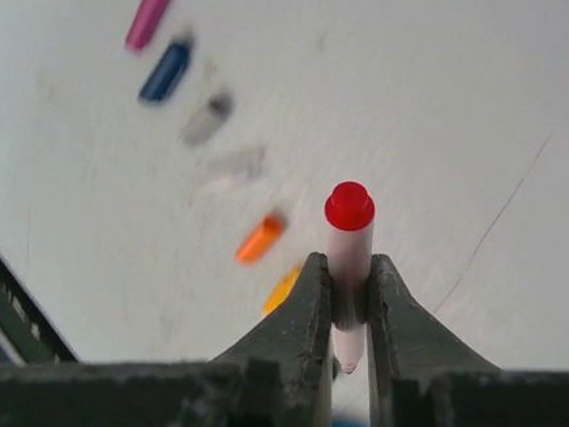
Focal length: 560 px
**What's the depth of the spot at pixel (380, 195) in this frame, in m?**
0.257m.

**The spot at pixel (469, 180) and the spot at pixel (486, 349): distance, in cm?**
7.7cm.

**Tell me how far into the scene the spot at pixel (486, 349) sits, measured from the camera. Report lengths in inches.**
9.6in.

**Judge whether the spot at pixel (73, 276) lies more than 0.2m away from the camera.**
Yes.

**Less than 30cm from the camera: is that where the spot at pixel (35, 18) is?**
No.

